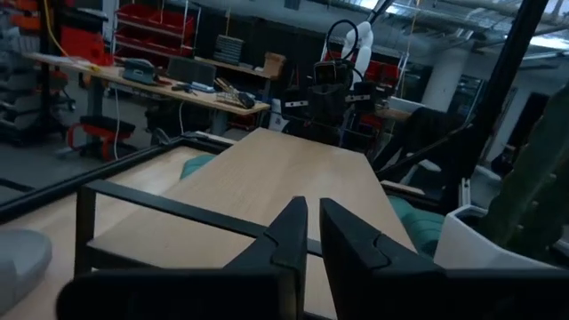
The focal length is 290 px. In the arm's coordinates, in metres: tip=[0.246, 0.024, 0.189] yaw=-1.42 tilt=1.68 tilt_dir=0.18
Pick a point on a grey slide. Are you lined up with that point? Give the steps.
Grey slide: at (24, 244)
Where the gripper would land if lowered straight down: below the image
Gap right in the image ≈ -0.245 m
Gap up in the image ≈ 0.162 m
Image right, in the arm's axes = (cos(yaw), sin(yaw)) = (cos(-1.42), sin(-1.42)) = (0.150, -0.989)
Image up, in the arm's axes = (-sin(yaw), cos(yaw)) = (0.989, 0.150)
Move = gap right · image right + gap up · image up = -0.245 · (0.150, -0.989) + 0.162 · (0.989, 0.150) = (0.123, 0.267) m
Goal = tip + move = (0.246, 0.024) + (0.123, 0.267) = (0.369, 0.291) m
Distance to move = √(0.123² + 0.267²) = 0.294 m
Lined up (within 0.02 m)? 0.294 ≥ 0.02, so no
